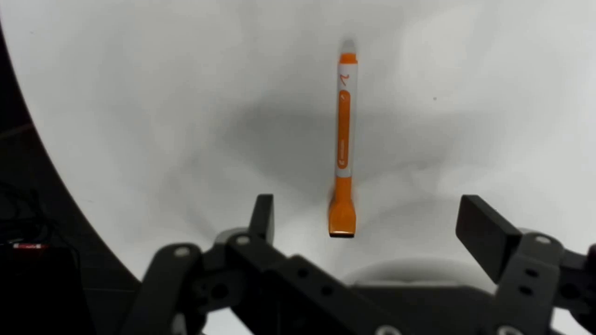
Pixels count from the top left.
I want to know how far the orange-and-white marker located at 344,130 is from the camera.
21.2 centimeters

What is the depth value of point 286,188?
23.2 centimeters

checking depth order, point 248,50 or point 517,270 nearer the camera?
point 517,270

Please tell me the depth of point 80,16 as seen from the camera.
19.5 centimeters

